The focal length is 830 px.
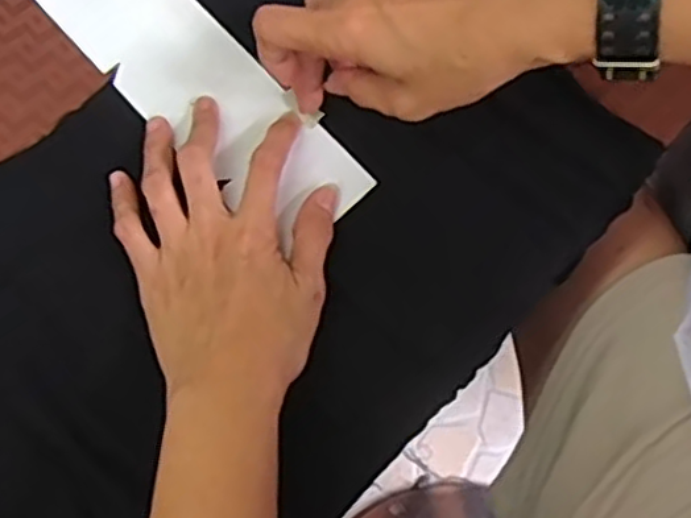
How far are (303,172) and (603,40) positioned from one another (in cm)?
18.2

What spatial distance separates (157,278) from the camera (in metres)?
0.42

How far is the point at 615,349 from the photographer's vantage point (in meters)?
0.56

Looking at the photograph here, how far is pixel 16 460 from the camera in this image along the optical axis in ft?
1.34

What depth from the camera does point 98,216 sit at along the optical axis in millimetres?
450

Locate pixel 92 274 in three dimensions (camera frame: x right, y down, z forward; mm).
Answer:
(-136, 8, 440)

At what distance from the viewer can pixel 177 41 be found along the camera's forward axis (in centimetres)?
47.7

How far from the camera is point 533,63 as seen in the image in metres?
0.35

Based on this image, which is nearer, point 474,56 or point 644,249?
point 474,56

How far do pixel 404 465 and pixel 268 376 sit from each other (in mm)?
694

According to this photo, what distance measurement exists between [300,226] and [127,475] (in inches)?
5.98

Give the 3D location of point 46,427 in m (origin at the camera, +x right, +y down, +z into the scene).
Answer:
(-0.150, 0.085, 0.415)

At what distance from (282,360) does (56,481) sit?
0.13 meters

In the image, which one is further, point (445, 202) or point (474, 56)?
point (445, 202)

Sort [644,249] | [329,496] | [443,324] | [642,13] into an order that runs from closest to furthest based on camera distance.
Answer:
[642,13]
[329,496]
[443,324]
[644,249]

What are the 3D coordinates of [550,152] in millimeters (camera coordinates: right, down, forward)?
(114, -60, 462)

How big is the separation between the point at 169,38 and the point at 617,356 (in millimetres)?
353

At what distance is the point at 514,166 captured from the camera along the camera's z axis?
462 mm

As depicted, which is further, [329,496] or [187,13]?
[187,13]

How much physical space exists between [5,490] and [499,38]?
317 mm

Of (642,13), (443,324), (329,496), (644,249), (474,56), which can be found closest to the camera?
(642,13)

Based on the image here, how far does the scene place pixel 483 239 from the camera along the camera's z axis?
0.46 metres

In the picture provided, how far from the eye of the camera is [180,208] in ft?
1.41
